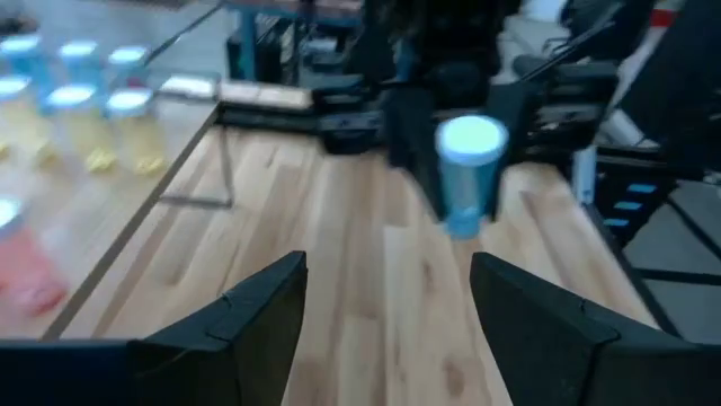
Tell me which of the point at column 219, row 243 and the point at column 410, row 43 sits nearer to the lens.
The point at column 410, row 43
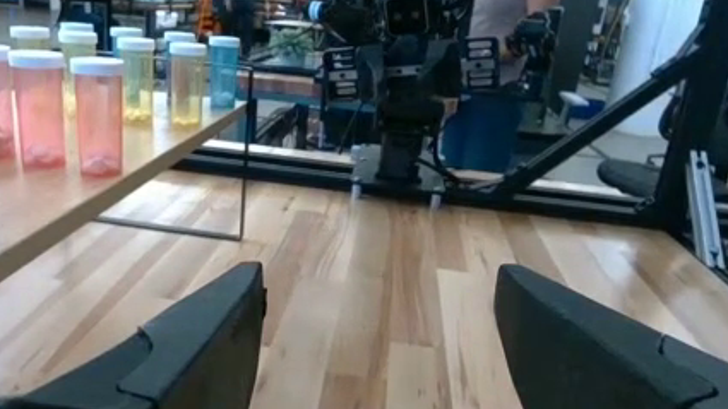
Tell me which of the point at column 408, row 401 and the point at column 369, row 322 sits nearer to the lens.
The point at column 408, row 401
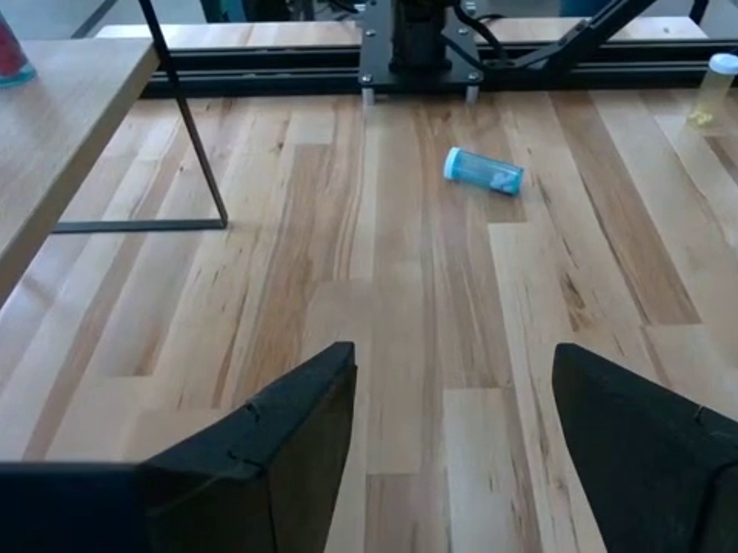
Tell me which of the point at column 611, row 251 and the point at column 283, row 484 sits nearer to the lens.
The point at column 283, row 484
